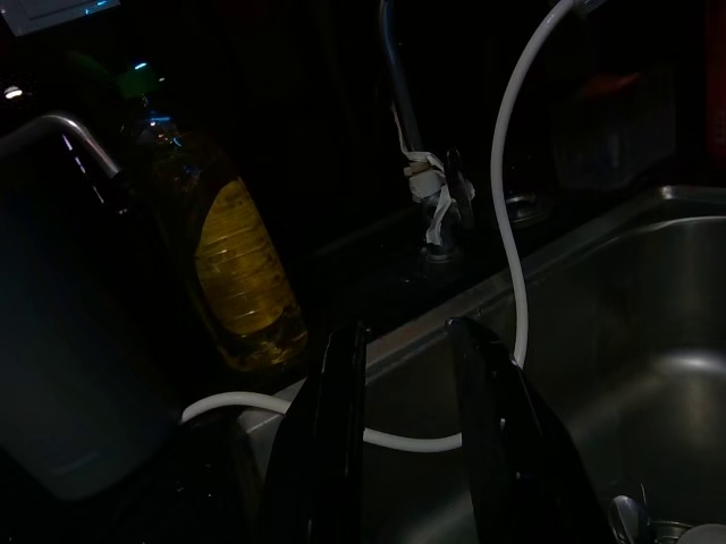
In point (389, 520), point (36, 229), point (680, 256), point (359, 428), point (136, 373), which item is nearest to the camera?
point (359, 428)

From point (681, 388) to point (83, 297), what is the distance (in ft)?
1.919

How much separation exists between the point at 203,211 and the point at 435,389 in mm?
263

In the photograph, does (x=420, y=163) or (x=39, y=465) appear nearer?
(x=39, y=465)

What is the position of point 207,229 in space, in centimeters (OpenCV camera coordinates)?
(-13.2, -3.0, 38.0)

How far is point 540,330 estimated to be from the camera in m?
0.474

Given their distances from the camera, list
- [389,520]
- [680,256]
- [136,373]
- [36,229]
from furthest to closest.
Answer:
[680,256] > [389,520] > [136,373] > [36,229]

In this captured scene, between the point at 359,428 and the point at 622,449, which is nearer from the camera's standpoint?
the point at 359,428

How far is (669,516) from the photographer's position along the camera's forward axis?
41.9 centimetres

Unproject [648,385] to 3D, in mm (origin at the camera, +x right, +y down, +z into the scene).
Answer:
(314, 135, 511)

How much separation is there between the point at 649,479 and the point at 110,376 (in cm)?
49.3

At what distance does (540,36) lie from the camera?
0.359 meters

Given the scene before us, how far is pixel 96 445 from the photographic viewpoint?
1.055 ft

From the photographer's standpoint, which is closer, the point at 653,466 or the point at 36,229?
the point at 36,229

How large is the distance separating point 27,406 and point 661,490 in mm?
537

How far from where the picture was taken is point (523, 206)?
0.526m

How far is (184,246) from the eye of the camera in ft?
1.247

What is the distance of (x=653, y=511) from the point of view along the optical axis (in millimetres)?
426

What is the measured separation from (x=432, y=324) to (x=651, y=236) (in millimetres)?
261

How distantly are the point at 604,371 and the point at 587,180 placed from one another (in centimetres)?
22.0

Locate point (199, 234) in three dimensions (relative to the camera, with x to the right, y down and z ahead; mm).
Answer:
(-139, -27, 380)

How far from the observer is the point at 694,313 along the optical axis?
1.630ft

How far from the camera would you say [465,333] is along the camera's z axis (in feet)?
0.326
